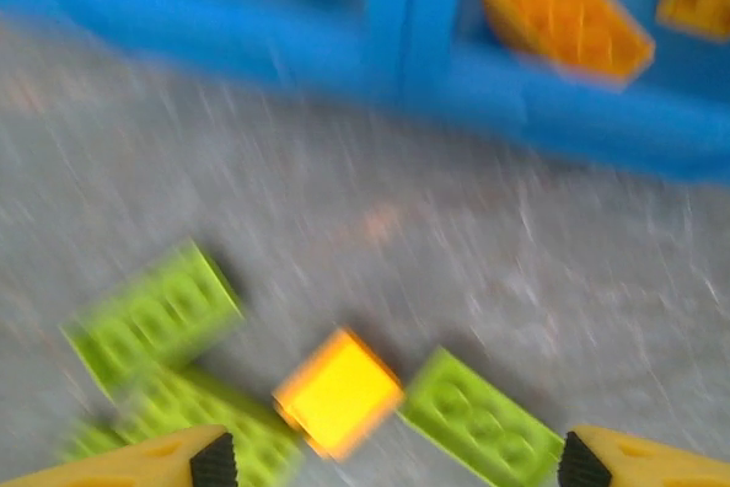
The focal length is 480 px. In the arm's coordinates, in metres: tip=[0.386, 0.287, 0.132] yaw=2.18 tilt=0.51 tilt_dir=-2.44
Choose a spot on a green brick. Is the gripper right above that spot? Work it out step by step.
Green brick: at (479, 424)
Spot straight below the gripper: (410, 365)
Gap right in the image ≈ 0.029 m
Gap up in the image ≈ -0.024 m
Image right, in the arm's axes = (cos(yaw), sin(yaw)) = (cos(2.18), sin(2.18)) = (-0.572, 0.820)
Image up, in the arm's axes = (-sin(yaw), cos(yaw)) = (-0.820, -0.572)
Move = gap right × image right + gap up × image up = 0.029 × (-0.572, 0.820) + (-0.024) × (-0.820, -0.572) = (0.003, 0.038) m
New position = tip + move = (0.386, 0.287) + (0.003, 0.038) = (0.389, 0.325) m
Length of the move = √(0.003² + 0.038²) = 0.038 m
Lined up (within 0.02 m)? 0.038 ≥ 0.02, so no
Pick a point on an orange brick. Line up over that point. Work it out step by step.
Orange brick: at (338, 391)
Spot straight below the gripper: (410, 365)
Gap right in the image ≈ -0.027 m
Gap up in the image ≈ -0.008 m
Image right, in the arm's axes = (cos(yaw), sin(yaw)) = (cos(2.18), sin(2.18)) = (-0.572, 0.820)
Image up, in the arm's axes = (-sin(yaw), cos(yaw)) = (-0.820, -0.572)
Move = gap right × image right + gap up × image up = -0.027 × (-0.572, 0.820) + (-0.008) × (-0.820, -0.572) = (0.022, -0.018) m
New position = tip + move = (0.386, 0.287) + (0.022, -0.018) = (0.408, 0.269) m
Length of the move = √(0.022² + (-0.018)²) = 0.028 m
Lined up already (within 0.02 m)? 0.028 ≥ 0.02, so no
